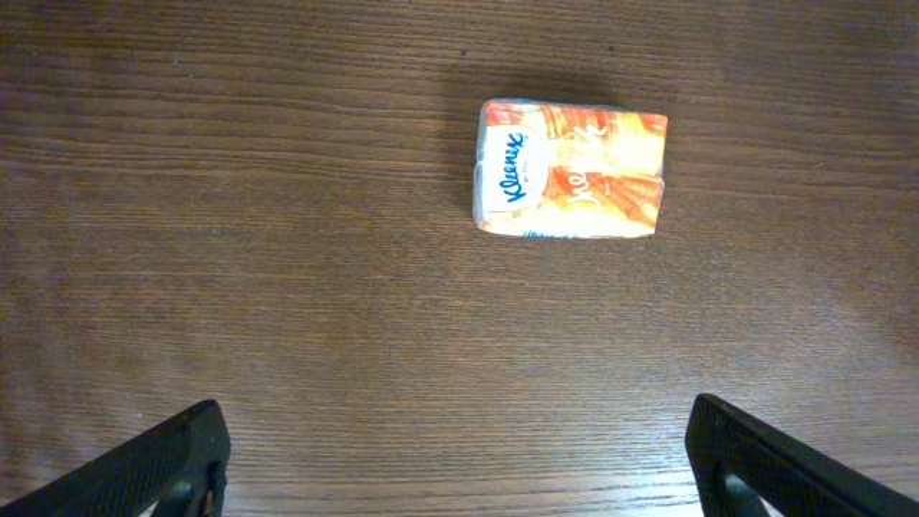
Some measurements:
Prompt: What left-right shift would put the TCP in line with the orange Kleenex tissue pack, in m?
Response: right: 0.045 metres

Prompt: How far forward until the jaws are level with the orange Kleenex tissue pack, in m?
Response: 0.112 metres

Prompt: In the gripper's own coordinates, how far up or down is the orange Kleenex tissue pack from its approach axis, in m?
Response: up: 0.016 metres

